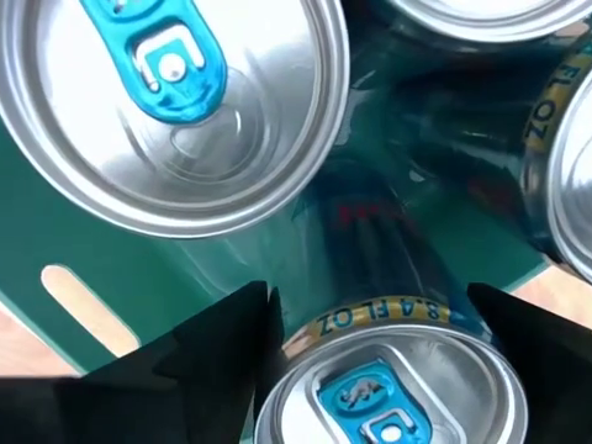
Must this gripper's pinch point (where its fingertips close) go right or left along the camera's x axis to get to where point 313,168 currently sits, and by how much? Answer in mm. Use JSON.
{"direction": "left", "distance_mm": 17}

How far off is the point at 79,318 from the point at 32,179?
107 millimetres

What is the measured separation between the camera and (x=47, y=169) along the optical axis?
6.6cm

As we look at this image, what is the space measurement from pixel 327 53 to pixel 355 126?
0.132m

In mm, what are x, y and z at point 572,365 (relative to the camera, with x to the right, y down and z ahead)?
(46, 24, 62)

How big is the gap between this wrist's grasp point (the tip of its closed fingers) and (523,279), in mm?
61

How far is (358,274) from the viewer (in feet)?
0.263

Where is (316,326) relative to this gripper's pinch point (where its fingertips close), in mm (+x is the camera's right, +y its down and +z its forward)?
(-16, 0, -35)

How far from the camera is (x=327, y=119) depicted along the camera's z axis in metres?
0.064

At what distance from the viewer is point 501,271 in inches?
5.34

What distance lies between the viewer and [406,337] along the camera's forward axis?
69 millimetres

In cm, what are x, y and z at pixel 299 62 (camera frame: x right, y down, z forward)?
(0.1, -2.5, 6.2)

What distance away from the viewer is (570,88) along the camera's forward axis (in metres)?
0.060

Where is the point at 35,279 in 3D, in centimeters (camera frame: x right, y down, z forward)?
(-9.0, 2.0, 14.6)

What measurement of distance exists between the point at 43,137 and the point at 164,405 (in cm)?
4.5

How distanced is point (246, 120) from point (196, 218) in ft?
0.060

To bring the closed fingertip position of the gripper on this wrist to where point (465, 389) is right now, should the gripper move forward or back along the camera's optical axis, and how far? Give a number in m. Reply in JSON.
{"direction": "back", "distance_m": 0.035}

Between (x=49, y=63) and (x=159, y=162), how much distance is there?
0.068 ft

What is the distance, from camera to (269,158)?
0.067m

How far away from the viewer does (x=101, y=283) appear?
0.168m

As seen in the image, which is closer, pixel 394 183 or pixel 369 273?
pixel 369 273

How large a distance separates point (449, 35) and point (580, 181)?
0.109 feet

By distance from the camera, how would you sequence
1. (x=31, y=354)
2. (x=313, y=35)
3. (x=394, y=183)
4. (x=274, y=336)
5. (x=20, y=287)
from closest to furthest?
(x=313, y=35) → (x=274, y=336) → (x=20, y=287) → (x=394, y=183) → (x=31, y=354)

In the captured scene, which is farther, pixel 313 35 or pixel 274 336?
pixel 274 336

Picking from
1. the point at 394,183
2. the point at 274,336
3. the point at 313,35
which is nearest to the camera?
the point at 313,35

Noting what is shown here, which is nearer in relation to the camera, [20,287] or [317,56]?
[317,56]

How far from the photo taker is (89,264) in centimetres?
16.7
